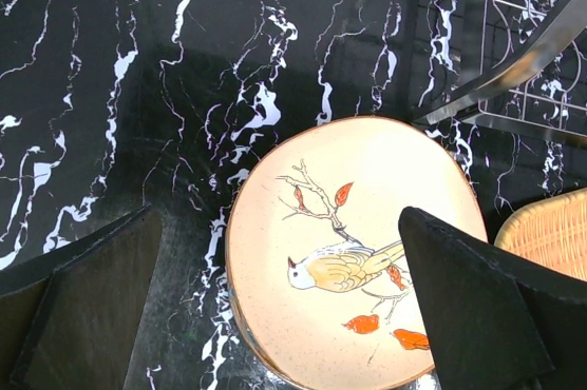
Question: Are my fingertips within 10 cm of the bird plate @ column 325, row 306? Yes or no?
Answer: No.

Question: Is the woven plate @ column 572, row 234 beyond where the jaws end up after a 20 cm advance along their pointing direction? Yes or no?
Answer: No.

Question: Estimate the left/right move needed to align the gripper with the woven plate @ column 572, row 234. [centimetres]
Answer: Right: 27.3 cm.

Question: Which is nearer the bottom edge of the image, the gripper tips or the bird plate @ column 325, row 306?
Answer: The bird plate @ column 325, row 306.

